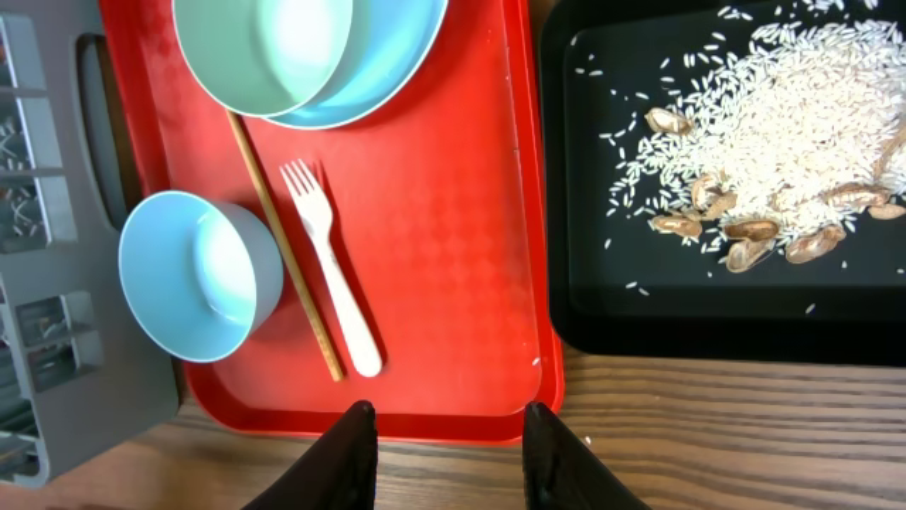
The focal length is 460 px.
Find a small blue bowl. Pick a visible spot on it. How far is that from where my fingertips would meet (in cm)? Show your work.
Where the fingertips would meet: at (447, 422), depth ≈ 9.5 cm
Small blue bowl: at (191, 276), depth ≈ 35.9 cm
Forward = object depth − fingertip depth = 35.9 − 9.5 = 26.4 cm
Right of the fingertips ≈ -20.2 cm
Down from the fingertips ≈ -1.7 cm
Straight-line distance = √(forward² + right² + down²) = √(26.4² + (-20.2)² + (-1.7)²) = 33.3 cm
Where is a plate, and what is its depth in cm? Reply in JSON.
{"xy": [404, 58], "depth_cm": 28.2}
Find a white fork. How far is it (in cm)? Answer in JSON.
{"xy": [333, 269], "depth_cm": 32.4}
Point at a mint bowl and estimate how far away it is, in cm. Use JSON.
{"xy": [271, 44], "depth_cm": 30.7}
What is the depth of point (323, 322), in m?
0.342
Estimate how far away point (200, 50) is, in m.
0.290
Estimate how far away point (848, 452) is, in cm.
25.8
